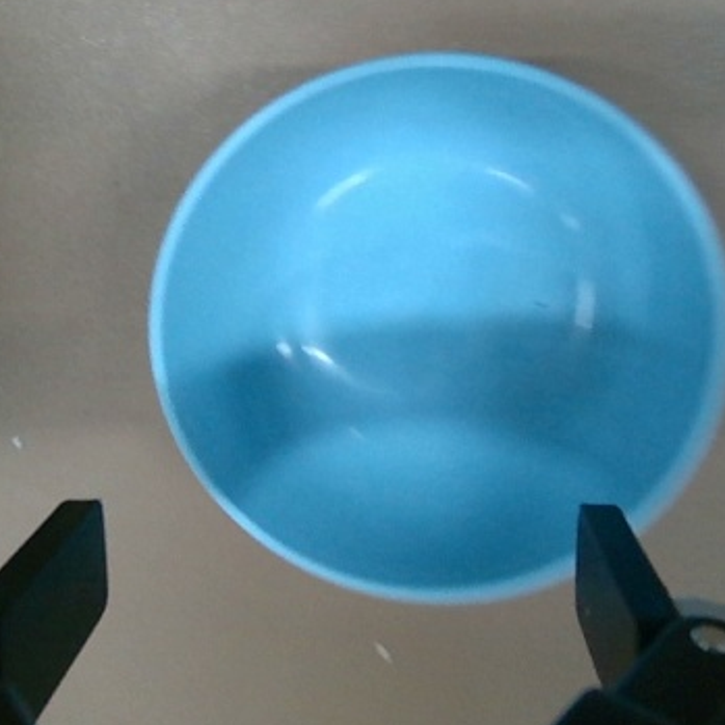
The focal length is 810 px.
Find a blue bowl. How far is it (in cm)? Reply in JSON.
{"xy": [445, 302], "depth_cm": 23.1}
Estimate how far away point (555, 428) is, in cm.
22.9
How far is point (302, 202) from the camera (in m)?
0.221
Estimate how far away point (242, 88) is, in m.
0.225
